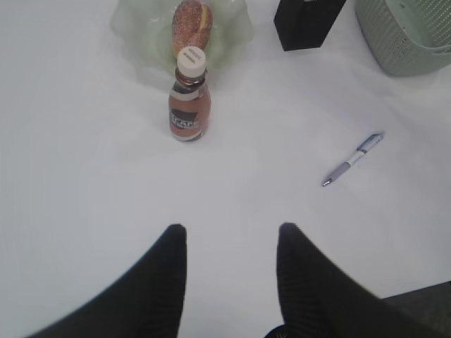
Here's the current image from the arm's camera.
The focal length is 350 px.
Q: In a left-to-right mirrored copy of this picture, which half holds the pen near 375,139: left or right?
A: left
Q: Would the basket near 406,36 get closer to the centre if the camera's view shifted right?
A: yes
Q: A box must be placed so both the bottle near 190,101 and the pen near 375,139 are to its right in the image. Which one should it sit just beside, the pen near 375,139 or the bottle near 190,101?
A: the bottle
